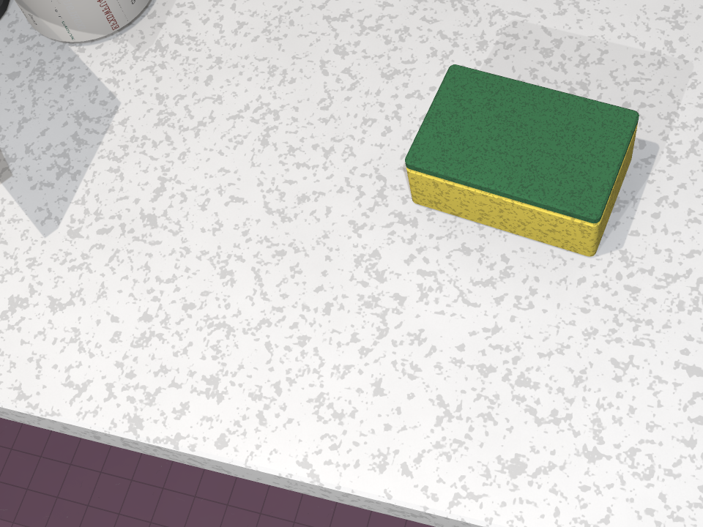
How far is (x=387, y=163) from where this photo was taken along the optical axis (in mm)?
538

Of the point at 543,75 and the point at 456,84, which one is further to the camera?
the point at 543,75

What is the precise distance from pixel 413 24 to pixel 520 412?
239 millimetres

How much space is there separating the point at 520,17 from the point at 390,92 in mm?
87

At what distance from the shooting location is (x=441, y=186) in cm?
49.4

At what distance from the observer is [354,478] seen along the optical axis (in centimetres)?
46.3

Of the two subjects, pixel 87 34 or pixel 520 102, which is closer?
pixel 520 102

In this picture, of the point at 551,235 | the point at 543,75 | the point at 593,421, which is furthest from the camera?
the point at 543,75

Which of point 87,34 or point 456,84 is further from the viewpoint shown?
point 87,34

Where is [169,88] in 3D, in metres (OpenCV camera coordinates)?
(-0.106, -0.101, 0.584)

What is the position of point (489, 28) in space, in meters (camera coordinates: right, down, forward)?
(0.078, -0.133, 0.569)

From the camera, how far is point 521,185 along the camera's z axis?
47.4 centimetres

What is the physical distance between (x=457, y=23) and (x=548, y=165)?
13.8cm

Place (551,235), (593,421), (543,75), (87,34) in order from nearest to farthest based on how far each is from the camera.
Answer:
1. (593,421)
2. (551,235)
3. (543,75)
4. (87,34)

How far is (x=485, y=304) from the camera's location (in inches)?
19.40

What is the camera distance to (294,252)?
52.2 centimetres

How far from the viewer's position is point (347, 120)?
1.821ft

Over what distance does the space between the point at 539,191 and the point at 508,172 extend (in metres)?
0.02

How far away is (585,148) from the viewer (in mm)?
478

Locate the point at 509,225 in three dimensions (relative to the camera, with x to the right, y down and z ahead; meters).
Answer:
(0.078, -0.019, 0.500)

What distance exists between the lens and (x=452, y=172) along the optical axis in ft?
1.58

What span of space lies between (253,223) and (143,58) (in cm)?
13.9

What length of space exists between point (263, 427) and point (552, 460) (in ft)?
0.45
